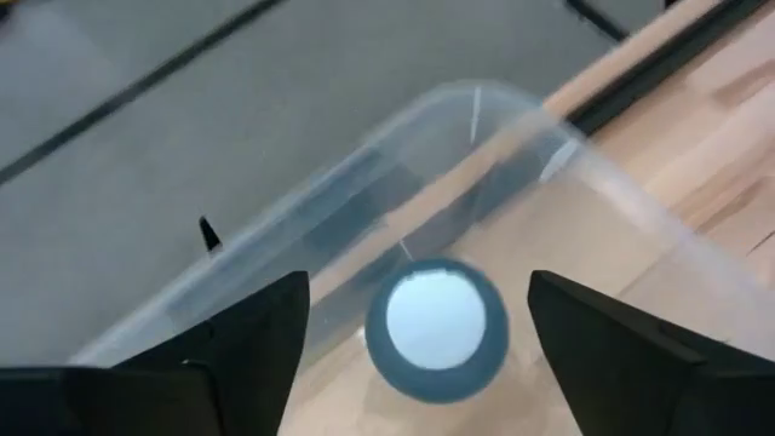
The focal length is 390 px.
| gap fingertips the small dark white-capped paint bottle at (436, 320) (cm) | 1 |
